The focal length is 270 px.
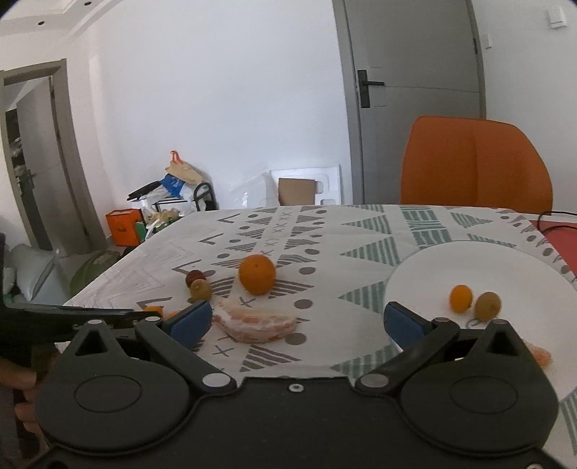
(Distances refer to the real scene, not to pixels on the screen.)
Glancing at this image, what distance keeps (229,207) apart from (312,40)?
4.286ft

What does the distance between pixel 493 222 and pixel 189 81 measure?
77.59 inches

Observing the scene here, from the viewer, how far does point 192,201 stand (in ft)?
5.687

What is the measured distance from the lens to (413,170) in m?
0.602

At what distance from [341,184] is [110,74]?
89.10 inches

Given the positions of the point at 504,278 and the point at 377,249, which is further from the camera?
the point at 377,249

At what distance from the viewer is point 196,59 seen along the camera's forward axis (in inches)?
58.63

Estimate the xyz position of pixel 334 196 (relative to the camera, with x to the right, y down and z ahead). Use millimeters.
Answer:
(247, -272, 1708)

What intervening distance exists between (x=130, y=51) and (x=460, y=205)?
8.257 feet

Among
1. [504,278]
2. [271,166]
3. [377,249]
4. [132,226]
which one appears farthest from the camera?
[132,226]

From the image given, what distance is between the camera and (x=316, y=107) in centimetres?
150.1

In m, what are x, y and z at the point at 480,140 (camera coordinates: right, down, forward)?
(0.517, -0.276, 0.591)

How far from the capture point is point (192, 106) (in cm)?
166.9

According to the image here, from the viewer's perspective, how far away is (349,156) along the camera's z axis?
1596 millimetres

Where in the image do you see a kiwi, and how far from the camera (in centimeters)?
(488,306), 18.9 centimeters

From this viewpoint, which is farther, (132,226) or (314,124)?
(132,226)

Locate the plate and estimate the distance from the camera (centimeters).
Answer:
[433,263], 24.6 centimeters

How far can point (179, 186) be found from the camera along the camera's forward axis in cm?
172.7

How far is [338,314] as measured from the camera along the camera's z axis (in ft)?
0.807
